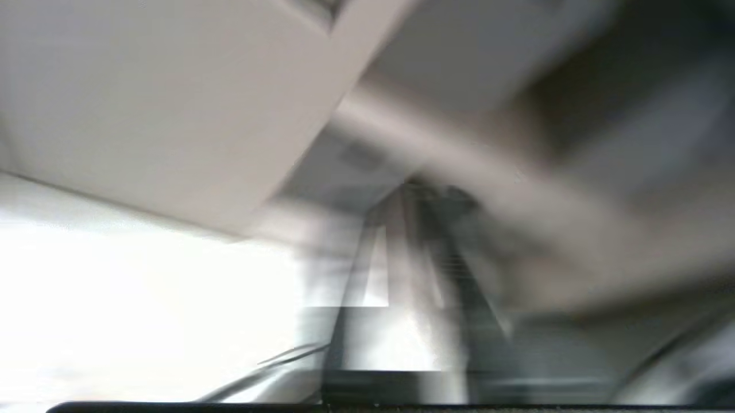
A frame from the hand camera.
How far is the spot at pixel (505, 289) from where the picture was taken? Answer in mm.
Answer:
1104
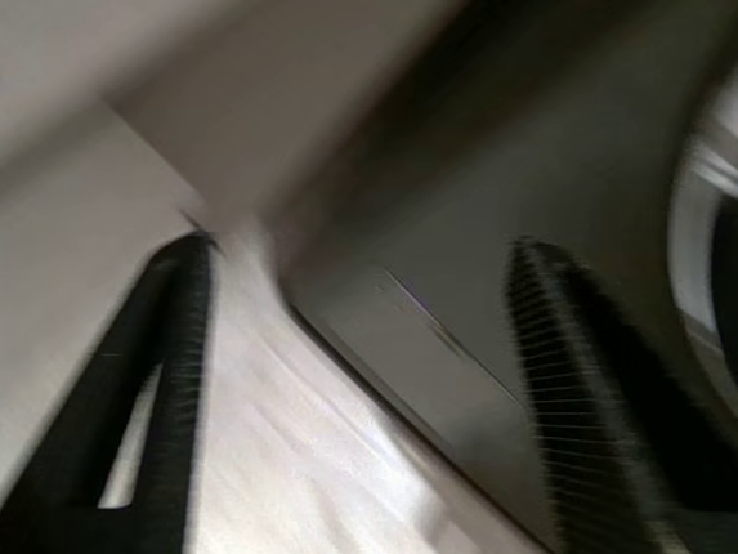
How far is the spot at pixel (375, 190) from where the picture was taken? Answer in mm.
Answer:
623
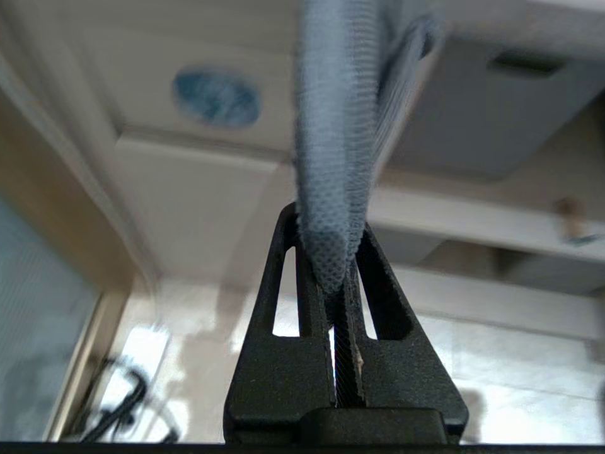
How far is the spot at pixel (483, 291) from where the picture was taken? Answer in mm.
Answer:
1088
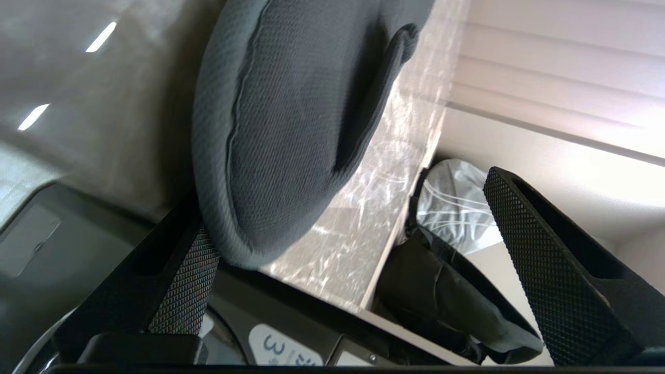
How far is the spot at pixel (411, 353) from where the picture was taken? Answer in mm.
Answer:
560
